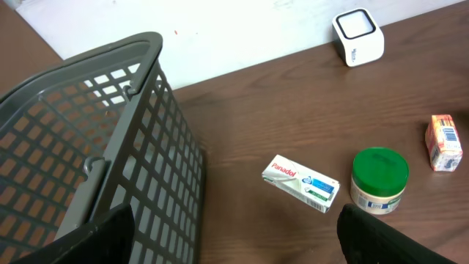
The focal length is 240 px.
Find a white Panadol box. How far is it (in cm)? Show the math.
Location: (303, 182)
Endpoints: (268, 165), (334, 198)
Apparent span = sqrt((334 - 268)^2 + (198 - 165)^2) = 74 px
Actual span ≈ 12.1 cm
Depth = focal length * actual span / apparent span = 240 * 12.1 / 74 = 39.2 cm
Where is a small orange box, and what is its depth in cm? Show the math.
Location: (442, 138)
Endpoints: (437, 115), (449, 171)
Apparent span = sqrt((449 - 437)^2 + (171 - 115)^2) = 57 px
Actual span ≈ 8.6 cm
Depth = focal length * actual span / apparent span = 240 * 8.6 / 57 = 36.2 cm
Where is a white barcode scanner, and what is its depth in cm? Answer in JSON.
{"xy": [359, 37], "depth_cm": 53.9}
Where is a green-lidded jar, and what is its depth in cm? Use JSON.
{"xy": [379, 172], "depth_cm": 30.6}
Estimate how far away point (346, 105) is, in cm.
50.6
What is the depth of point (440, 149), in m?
0.341
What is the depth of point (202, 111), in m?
0.646
